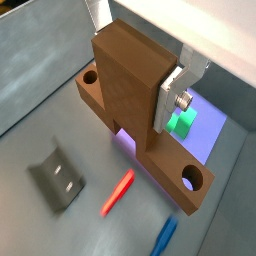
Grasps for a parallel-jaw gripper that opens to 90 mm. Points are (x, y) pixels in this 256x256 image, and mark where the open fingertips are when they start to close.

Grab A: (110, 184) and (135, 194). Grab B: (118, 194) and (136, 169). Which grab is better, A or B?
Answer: A

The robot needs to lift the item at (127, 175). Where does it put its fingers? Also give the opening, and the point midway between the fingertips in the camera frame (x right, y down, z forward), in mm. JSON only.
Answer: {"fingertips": [[113, 186], [124, 201]], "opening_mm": 40, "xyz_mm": [-15, 125, 391]}

